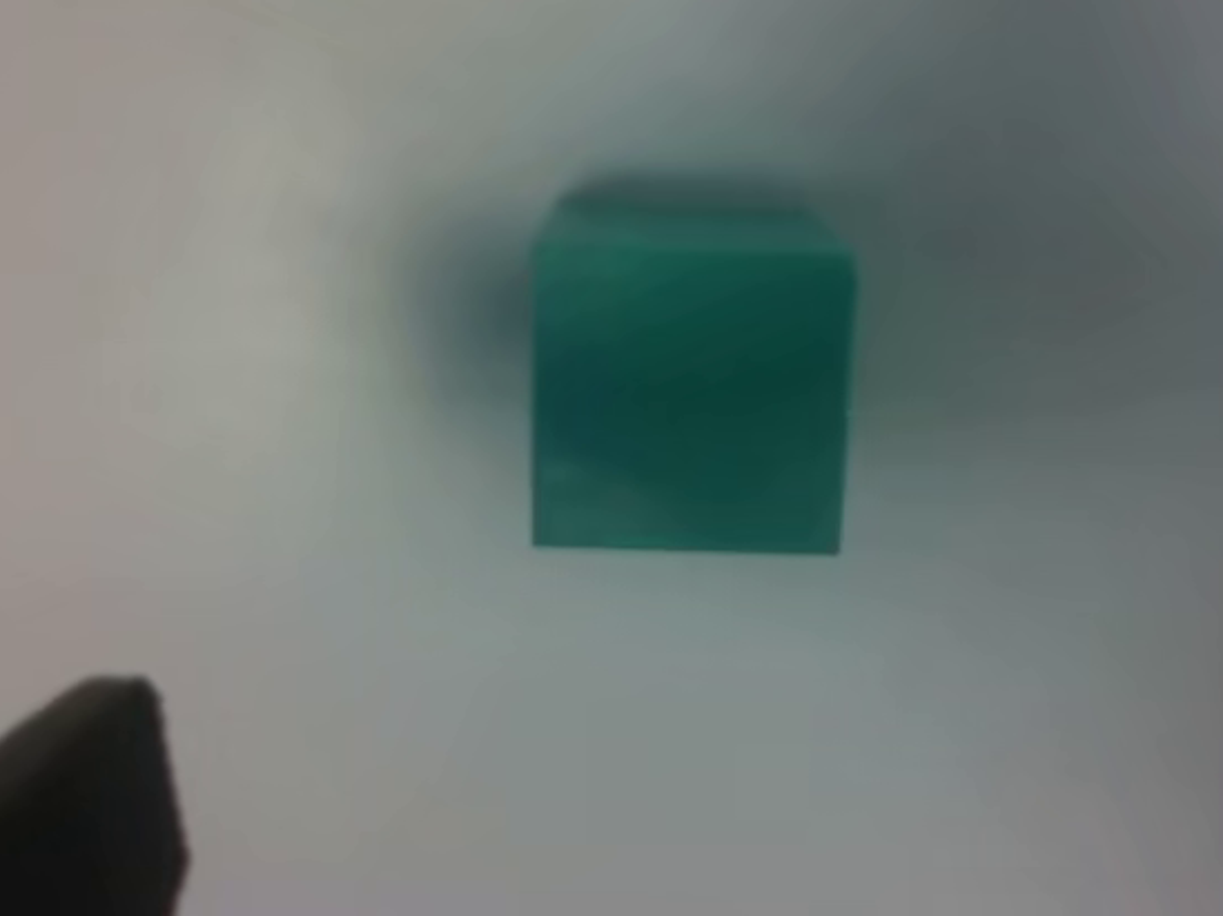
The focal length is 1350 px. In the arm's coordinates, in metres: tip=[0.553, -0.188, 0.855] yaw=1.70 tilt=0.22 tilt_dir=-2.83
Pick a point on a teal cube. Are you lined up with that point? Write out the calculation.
Teal cube: pixel (691, 384)
Where the gripper would land: (675, 531)
Gap right in the image ≈ 0.002 m
Gap up in the image ≈ 0.020 m
Image right, in the arm's axes = (cos(yaw), sin(yaw)) = (cos(1.70), sin(1.70)) = (-0.129, 0.992)
Image up, in the arm's axes = (-sin(yaw), cos(yaw)) = (-0.992, -0.129)
Move = gap right * image right + gap up * image up = 0.002 * (-0.129, 0.992) + 0.020 * (-0.992, -0.129) = (-0.020, -0.001) m
Goal = tip + move = (0.553, -0.188) + (-0.020, -0.001) = (0.533, -0.189) m
Length of the move = sqrt((-0.020)^2 + (-0.001)^2) = 0.02002 m
Lined up (within 0.02 m)? 0.02002 >= 0.02, so no
